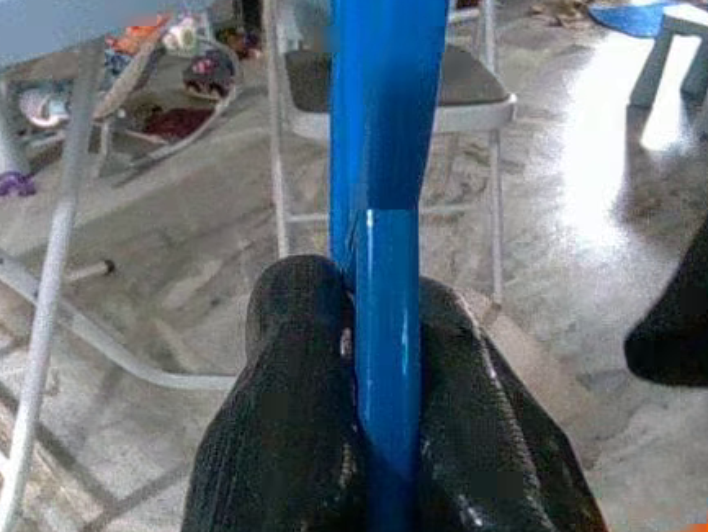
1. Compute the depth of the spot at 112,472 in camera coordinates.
Its depth is about 95.7 centimetres.
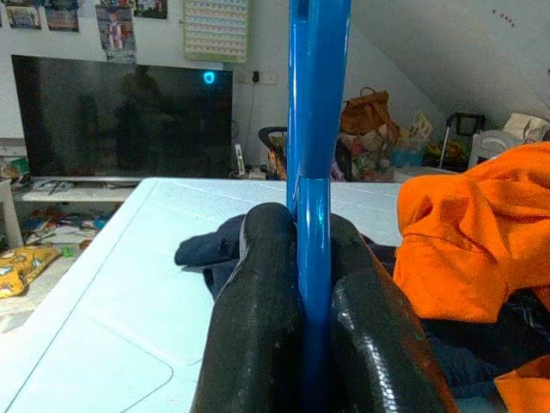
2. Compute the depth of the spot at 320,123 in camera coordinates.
Its depth is about 6.7 centimetres.
